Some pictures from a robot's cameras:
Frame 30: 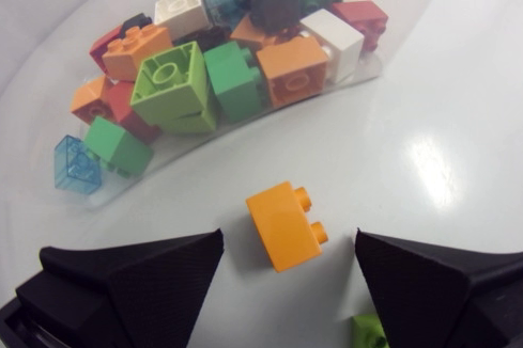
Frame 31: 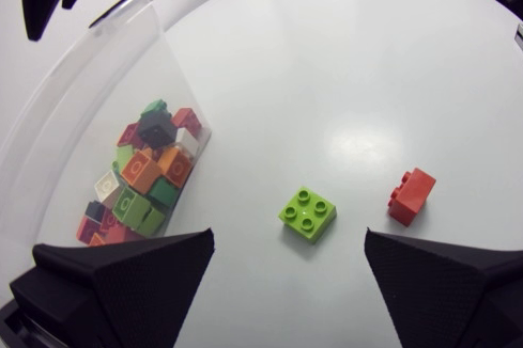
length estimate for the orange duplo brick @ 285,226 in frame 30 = 3.1 cm
